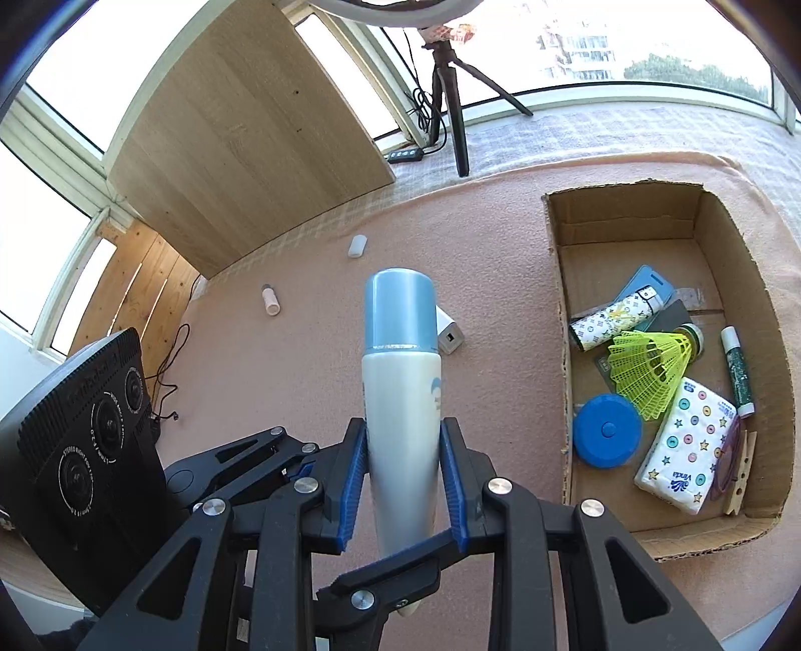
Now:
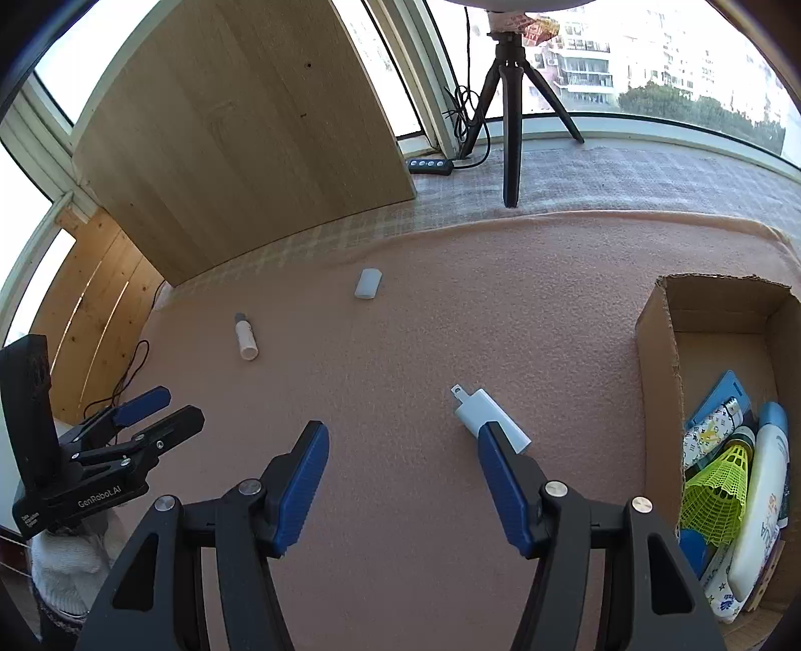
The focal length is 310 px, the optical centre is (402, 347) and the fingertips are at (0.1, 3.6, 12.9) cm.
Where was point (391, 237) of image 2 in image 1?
[376, 212]
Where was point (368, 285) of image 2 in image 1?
[357, 247]
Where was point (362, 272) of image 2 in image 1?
[353, 238]
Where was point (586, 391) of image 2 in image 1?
[511, 294]
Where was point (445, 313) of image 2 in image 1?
[410, 257]
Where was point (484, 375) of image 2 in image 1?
[434, 293]
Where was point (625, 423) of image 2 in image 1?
[545, 314]
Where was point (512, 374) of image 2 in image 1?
[454, 289]
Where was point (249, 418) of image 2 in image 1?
[273, 356]
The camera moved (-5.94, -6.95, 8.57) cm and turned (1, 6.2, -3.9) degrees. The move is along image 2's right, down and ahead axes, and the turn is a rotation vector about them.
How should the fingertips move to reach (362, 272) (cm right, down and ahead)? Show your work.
Match in image 1: (353, 238)
Lens distortion: too large to triangulate
Depth by eye ≈ 30.5 cm
Right of the camera ≈ -4.0 cm
Down from the camera ≈ -7.6 cm
Offset = (right, down, depth) − fingertips = (-4.0, -7.6, 30.5) − (0.1, 3.6, 12.9) = (-4.1, -11.2, 17.6) cm
Would the fingertips close on that exact spot? no
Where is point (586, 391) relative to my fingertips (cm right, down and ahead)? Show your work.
Match in image 1: (511, 294)
Lens distortion: too large to triangulate
Depth by eye ≈ 19.2 cm
Right of the camera ≈ 13.2 cm
Down from the camera ≈ 3.2 cm
Offset = (right, down, depth) − fingertips = (13.2, 3.2, 19.2) − (0.1, 3.6, 12.9) = (13.1, -0.4, 6.3) cm
Would the fingertips close on that exact spot? no
